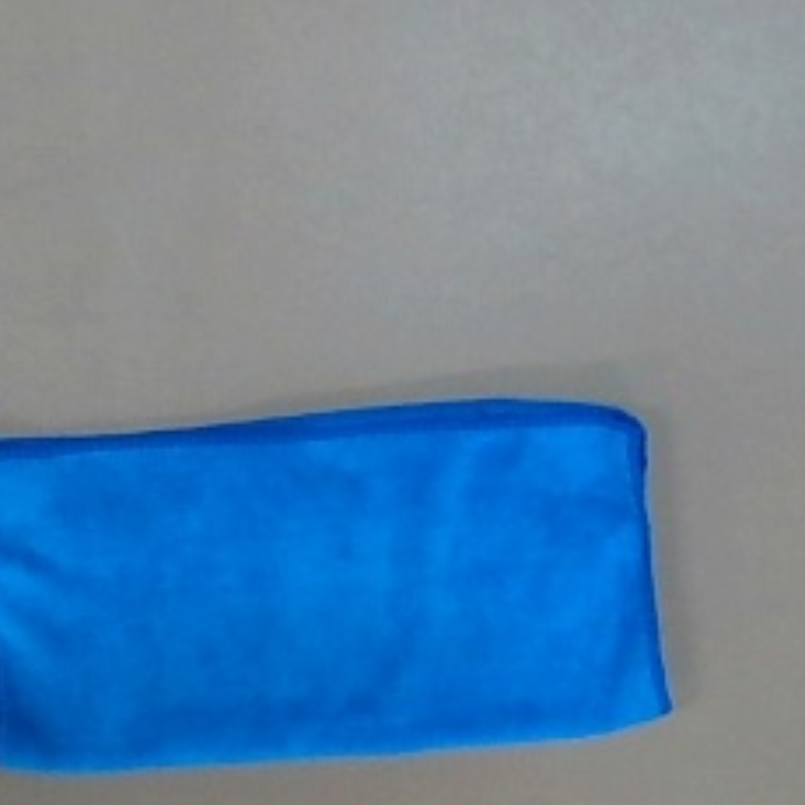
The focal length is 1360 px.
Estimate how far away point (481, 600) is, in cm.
58.6
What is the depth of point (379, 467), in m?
0.581
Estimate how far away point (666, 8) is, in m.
0.558
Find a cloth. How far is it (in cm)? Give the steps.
Location: (393, 575)
Edges: (291, 418), (297, 757)
Apparent span = sqrt((297 - 291)^2 + (757 - 418)^2) = 339 px
True span ≈ 15.0 cm
Depth = focal length * true span / apparent span = 1360 * 15.0 / 339 = 60.2 cm
